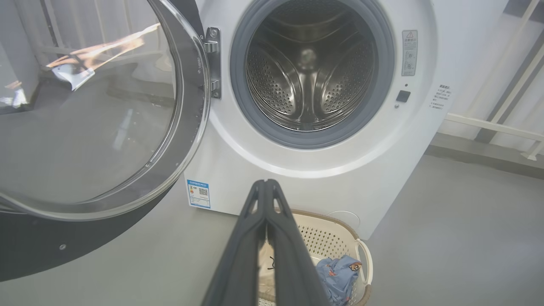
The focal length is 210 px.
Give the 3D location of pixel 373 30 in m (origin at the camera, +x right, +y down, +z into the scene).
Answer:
(0.178, -0.209, 0.363)

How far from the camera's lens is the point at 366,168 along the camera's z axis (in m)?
0.490

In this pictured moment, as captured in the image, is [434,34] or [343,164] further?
[343,164]

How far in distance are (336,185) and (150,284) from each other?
19.27 inches

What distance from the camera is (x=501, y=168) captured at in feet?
3.769

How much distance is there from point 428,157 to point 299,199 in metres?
0.999

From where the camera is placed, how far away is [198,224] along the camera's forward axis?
614 millimetres

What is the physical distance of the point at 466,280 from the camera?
0.560 m

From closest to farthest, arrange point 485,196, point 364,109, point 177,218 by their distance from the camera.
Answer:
point 364,109 < point 177,218 < point 485,196

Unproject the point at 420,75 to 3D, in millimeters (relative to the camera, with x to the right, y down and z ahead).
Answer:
(280, -139, 389)

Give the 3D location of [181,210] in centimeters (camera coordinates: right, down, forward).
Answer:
(-27.9, 19.0, 64.5)

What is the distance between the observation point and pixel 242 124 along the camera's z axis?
0.490m

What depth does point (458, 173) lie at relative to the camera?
1060 millimetres

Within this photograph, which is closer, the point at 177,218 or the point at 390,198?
the point at 390,198

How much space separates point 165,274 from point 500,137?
188.7 cm

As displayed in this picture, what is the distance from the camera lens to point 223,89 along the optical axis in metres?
0.450

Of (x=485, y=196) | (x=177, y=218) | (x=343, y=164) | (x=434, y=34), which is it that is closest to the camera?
(x=434, y=34)

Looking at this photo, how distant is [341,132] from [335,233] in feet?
0.860

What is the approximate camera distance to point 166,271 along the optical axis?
490mm

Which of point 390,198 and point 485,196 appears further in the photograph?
point 485,196

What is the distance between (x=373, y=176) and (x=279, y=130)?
0.249 m

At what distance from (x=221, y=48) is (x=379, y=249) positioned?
26.96 inches

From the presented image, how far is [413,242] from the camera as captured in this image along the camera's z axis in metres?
0.658
